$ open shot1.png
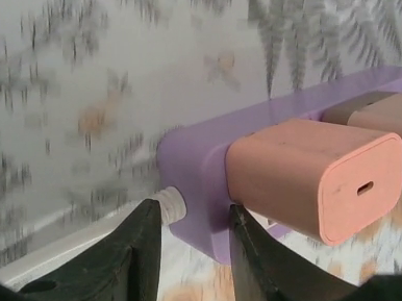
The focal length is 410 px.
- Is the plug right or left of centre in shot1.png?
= right
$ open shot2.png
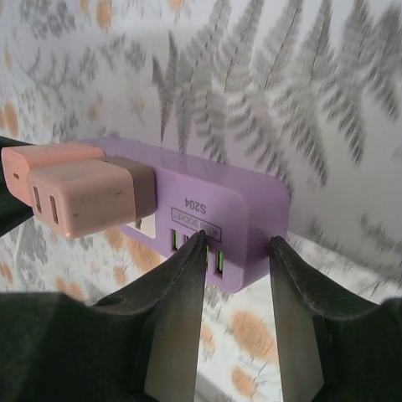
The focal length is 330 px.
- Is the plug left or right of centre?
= left
